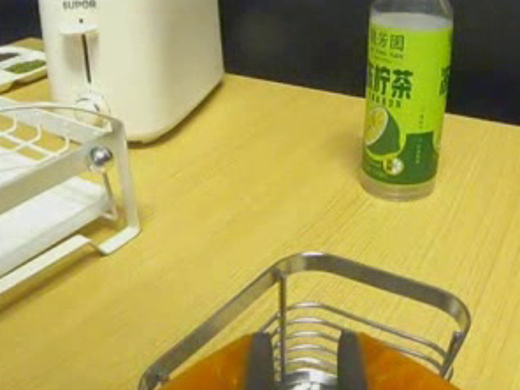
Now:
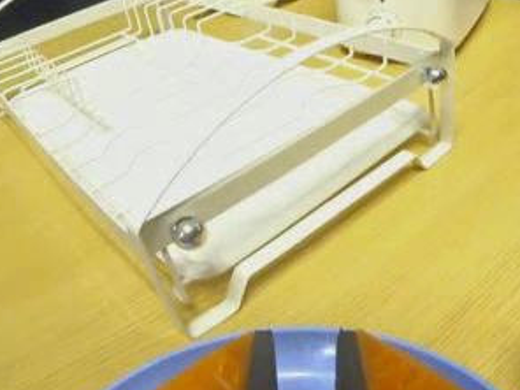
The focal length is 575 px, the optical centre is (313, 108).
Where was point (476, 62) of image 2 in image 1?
[191, 144]
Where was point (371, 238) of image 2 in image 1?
[37, 324]
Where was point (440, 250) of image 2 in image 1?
[102, 338]
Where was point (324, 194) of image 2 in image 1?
out of view
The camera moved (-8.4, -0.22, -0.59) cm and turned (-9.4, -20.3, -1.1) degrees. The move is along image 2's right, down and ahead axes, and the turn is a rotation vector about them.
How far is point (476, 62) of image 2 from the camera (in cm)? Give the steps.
Same point in image 1: (191, 144)
Lens distortion: too large to triangulate
Depth by eye ~ 54.3 cm
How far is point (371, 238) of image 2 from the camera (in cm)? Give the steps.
Same point in image 1: (37, 324)
Lens distortion: too large to triangulate
Depth by eye ~ 33.8 cm
